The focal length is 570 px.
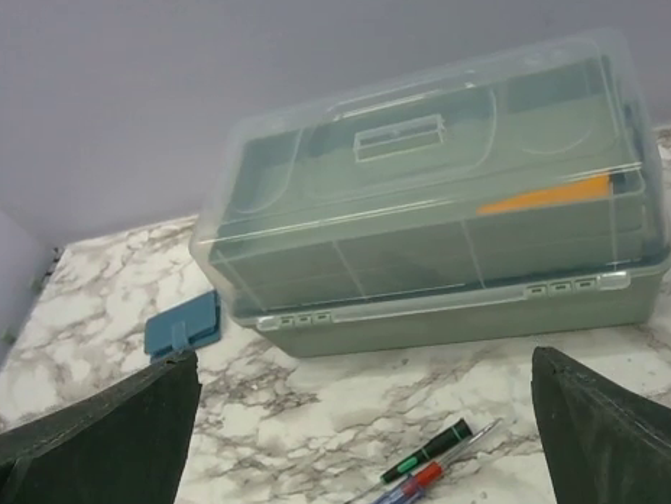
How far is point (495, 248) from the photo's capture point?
454 millimetres

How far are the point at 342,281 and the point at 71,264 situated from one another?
65.2 cm

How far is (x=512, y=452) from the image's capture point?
1.639 ft

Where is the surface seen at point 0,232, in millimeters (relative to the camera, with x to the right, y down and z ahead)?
(-560, -31, 1001)

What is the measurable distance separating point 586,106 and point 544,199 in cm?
9.6

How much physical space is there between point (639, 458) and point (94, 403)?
95mm

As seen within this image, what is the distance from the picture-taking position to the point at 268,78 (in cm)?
72.0

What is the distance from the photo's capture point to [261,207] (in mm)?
523

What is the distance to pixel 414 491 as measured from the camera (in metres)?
0.499

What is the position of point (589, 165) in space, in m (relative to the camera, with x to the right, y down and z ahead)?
(0.190, -0.064, 0.412)

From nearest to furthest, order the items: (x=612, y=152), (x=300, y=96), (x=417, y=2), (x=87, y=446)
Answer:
(x=87, y=446) → (x=612, y=152) → (x=417, y=2) → (x=300, y=96)

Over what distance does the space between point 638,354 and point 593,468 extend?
478 mm

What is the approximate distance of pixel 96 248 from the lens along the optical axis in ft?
3.250

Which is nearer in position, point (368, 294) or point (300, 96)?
point (368, 294)

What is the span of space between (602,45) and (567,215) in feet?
0.576

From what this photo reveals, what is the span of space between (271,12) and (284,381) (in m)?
0.415

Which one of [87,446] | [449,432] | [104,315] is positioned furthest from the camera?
[104,315]

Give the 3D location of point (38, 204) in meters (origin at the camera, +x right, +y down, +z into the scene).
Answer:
(-0.490, -0.076, 0.984)

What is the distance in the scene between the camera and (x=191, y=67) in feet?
2.379

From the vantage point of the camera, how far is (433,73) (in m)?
0.539

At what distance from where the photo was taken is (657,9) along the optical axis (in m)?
0.574

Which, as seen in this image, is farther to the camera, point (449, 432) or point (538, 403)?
point (449, 432)

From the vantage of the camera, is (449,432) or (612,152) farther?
(449,432)
